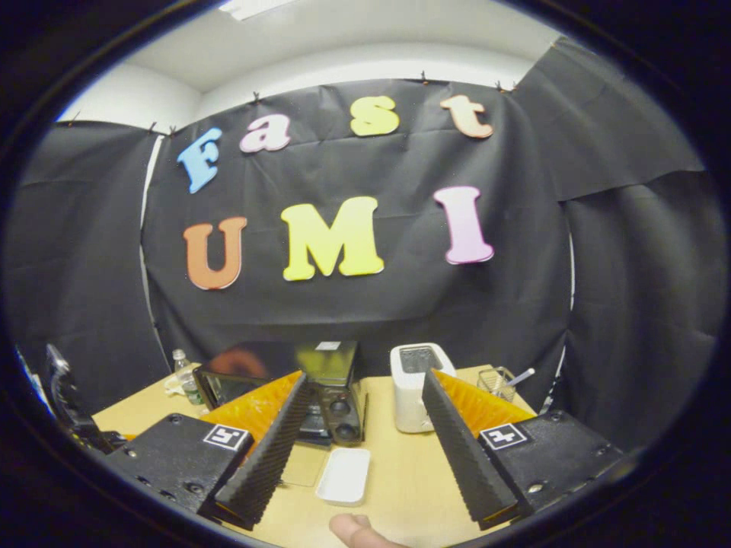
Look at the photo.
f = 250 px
How far is the point at <298, 448> to the point at <400, 277>? Measure in cm. Leave out the unit.
63.4
So how far away from us is the point at <400, 277> in this picture? Measure in cm. Leave out the unit.
79.6
I'd like the distance from the camera to the point at <422, 218>. Measure in cm. Leave out the unit.
78.8
depth of the point at <170, 257>
Measure in cm. Leave out the unit.
75.4
What's the distance between the point at <219, 186> and the point at <170, 257>? Measure in cm. Leave out the unit.
38.3
Depth to the point at <431, 207>, please. Measure in cm. Leave out the unit.
78.5
Need depth of the point at <286, 194> from the camera. Measure in cm. Leave out the unit.
82.9
How far is the point at <422, 218> to the point at <286, 194>? Measure in cm. Leave out the unit.
50.0
